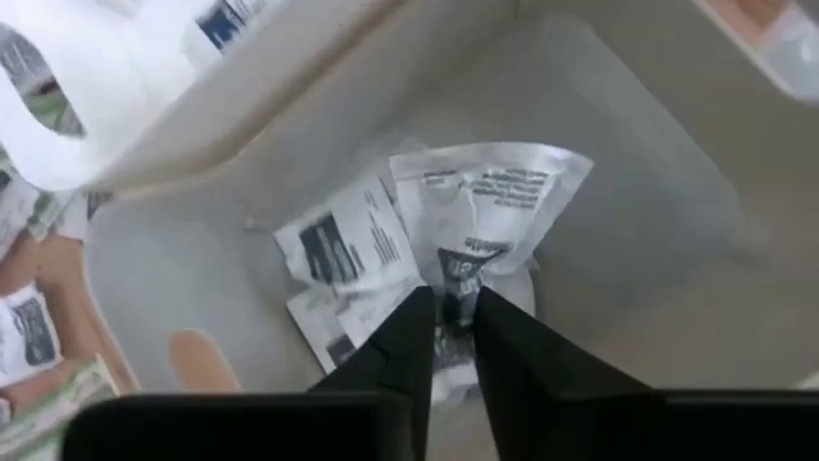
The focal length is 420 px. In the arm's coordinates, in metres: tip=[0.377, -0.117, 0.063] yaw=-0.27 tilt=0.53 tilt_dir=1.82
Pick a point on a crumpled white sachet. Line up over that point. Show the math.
Crumpled white sachet: pixel (480, 204)
Going straight down, the gripper lands at: (460, 299)
Error right in the picture ≈ 0.007 m
Error up in the picture ≈ 0.025 m
Picture right, in the arm's axes = (cos(yaw), sin(yaw)) = (cos(-0.27), sin(-0.27)) = (0.964, -0.267)
Picture up, in the arm's axes = (-sin(yaw), cos(yaw)) = (0.267, 0.964)
Move = error right × picture right + error up × picture up = 0.007 × (0.964, -0.267) + 0.025 × (0.267, 0.964) = (0.013, 0.022) m
Target = tip + move = (0.377, -0.117) + (0.013, 0.022) = (0.390, -0.095) m
Distance to move = √(0.013² + 0.022²) = 0.026 m
Lined up before moving (within 0.02 m)? 0.026 ≥ 0.02, so no
